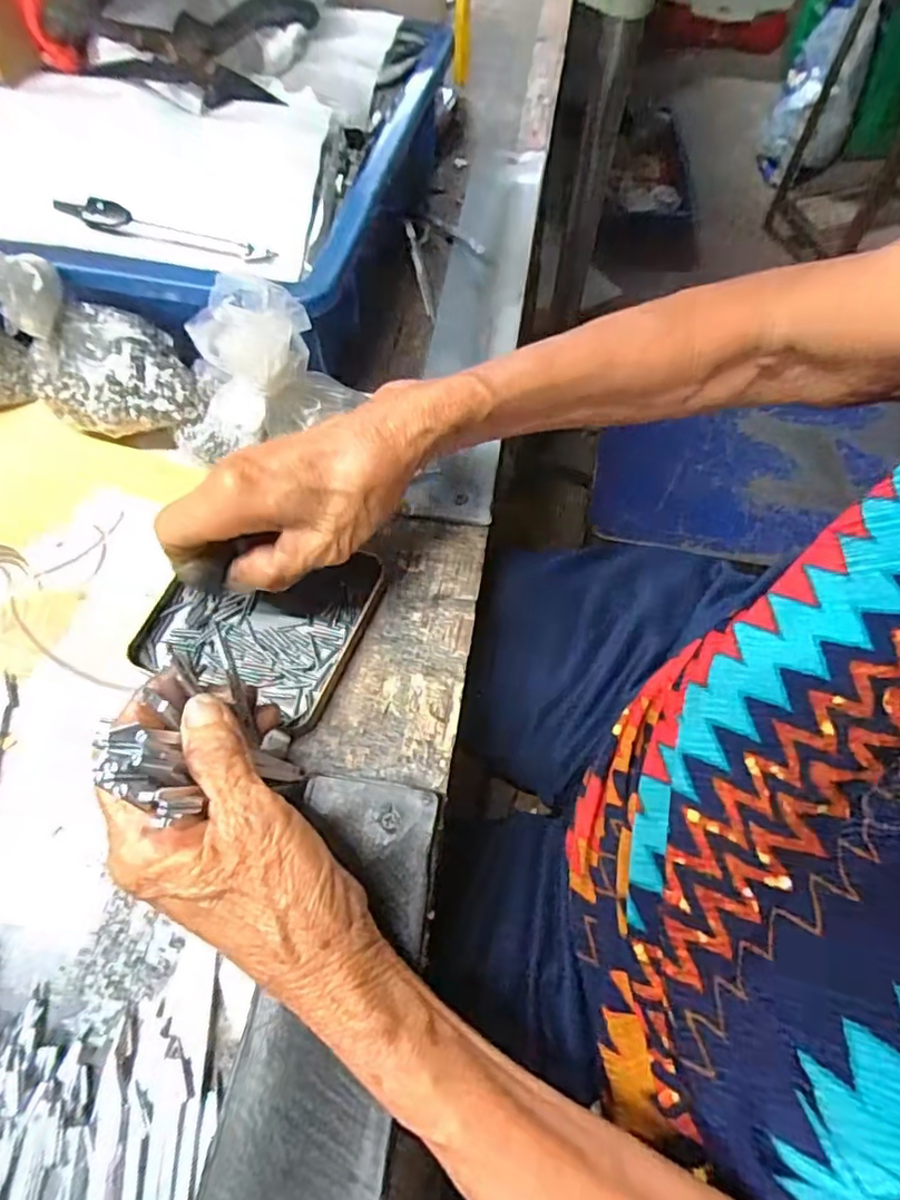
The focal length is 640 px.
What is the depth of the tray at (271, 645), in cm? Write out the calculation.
Edge pixels: (171, 581), (350, 660)
True size ≈ 9.7 cm
Size in pixels = √((350 − 171)² + (660 − 581)²) = 196 px
Distance = focal length × true size / size in pixels = 640 × 9.7 / 196 = 31.7 cm
